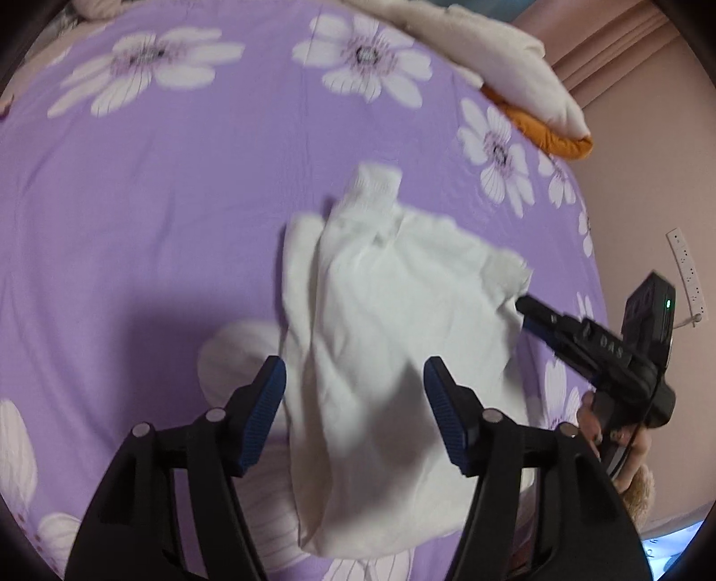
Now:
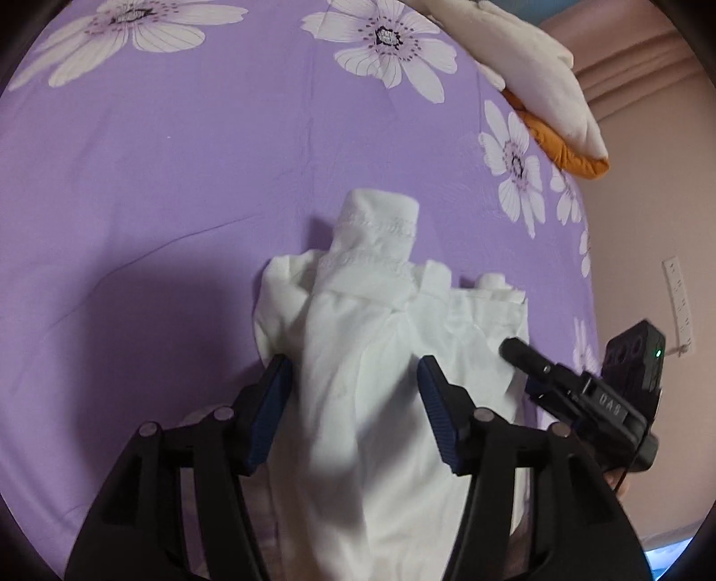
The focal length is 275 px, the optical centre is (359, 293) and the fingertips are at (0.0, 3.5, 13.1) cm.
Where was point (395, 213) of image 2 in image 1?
[384, 181]
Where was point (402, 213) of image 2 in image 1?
[389, 183]
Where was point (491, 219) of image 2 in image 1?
[475, 203]
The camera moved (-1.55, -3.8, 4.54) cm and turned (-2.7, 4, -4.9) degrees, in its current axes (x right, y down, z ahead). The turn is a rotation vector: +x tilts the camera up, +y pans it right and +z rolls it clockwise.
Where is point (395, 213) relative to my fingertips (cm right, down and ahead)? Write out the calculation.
Same point in image 1: (384, 181)
Lens distortion: too large to triangulate
Depth ≈ 12.2 cm
Right of the camera ≈ 1.6 cm
Down from the camera ≈ -3.7 cm
From the fingertips = (right, down, depth) − fingertips = (1.6, -3.7, 12.2) − (0.0, 3.5, 13.1) = (1.6, -7.2, -0.9) cm
Between the fingers? no
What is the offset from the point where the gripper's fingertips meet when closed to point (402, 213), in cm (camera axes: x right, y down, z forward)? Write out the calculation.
Same point in image 1: (389, 183)
Lens distortion: small
With the camera's turn undone = (389, 183) rotated by (2.7, -4, 4.9) degrees = (380, 171)
Shift in y = 171 − 213 = -42 px
Pixels from centre = 171 − 293 = -122 px
Depth = (focal length × move down − pixels from centre × move ahead) / shift = (275 × (-3.8) − (-122) × 4.54) / (-42) = (-1045 − (-553.88)) / (-42) = -491.12 / (-42) = 11.7 cm
Right of the camera ≈ 1.9 cm
Down from the camera ≈ -3.5 cm
From the fingertips = (right, down, depth) − fingertips = (1.9, -3.5, 11.7) − (0.0, 3.5, 13.1) = (1.9, -7.0, -1.4) cm
Between the fingers? no
